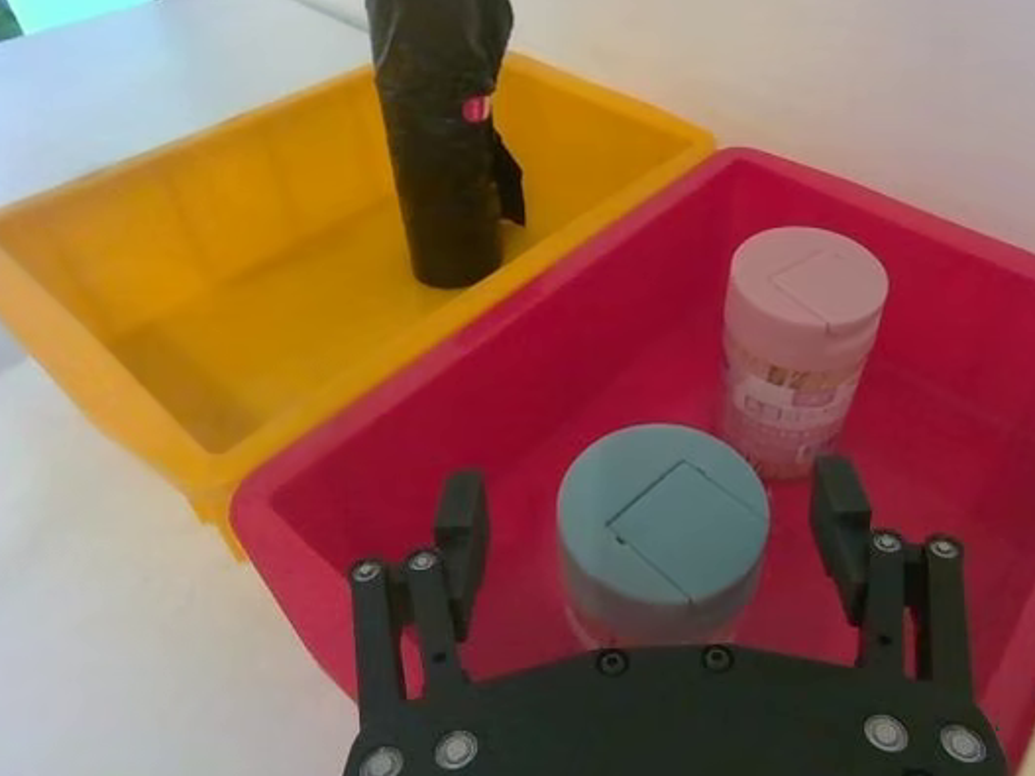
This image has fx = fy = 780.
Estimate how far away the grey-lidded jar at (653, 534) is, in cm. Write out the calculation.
True size ≈ 4.6 cm
Edges: (556, 534), (766, 534)
Size in pixels = 766 − 556 = 210 px
Distance from the camera = focal length × true size / size in pixels = 780 × 4.6 / 210 = 17.1 cm
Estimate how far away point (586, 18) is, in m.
0.424
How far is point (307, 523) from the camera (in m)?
0.206
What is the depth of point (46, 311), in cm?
24.3
